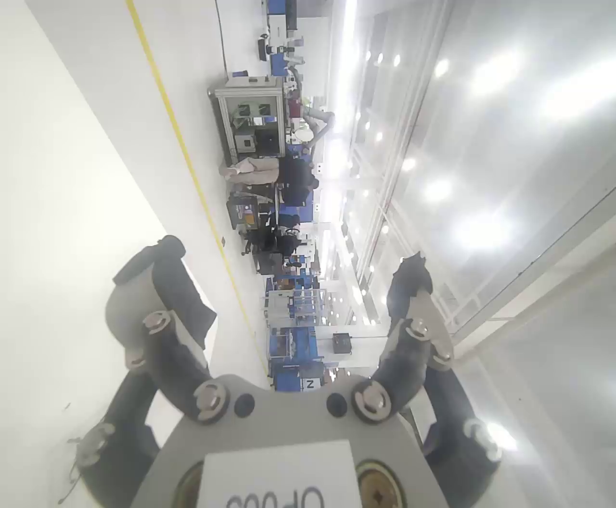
Operator: Compute the norm of the vector from the spot at pixel <447, 167> to the spot at pixel <256, 354>. Answer in m. Answer in JSON.
Robot: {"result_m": 5.35}
Operator: I'm checking: the spot at pixel <546, 154> further than 1 m from the camera? Answer in JSON.
Robot: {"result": true}
Operator: I want to know how far the spot at pixel <256, 354> is from the camera. Answer in m. Answer in JSON.
Robot: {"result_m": 4.55}
Operator: Camera-to-spot at pixel <257, 149> range, in m? Answer in JSON.
Robot: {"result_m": 3.20}
Operator: Tell me how far into the scene the spot at pixel <442, 215> sits, measured from the camera. Answer in m. Answer in JSON.
Robot: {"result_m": 4.42}
Operator: Give the depth of the spot at pixel <506, 207> relative to the camera. Answer in m. Answer in JSON.
Robot: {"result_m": 3.30}
Operator: Let me know the depth of the spot at pixel <219, 196>. Answer in m. Answer in JSON.
Robot: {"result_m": 2.89}
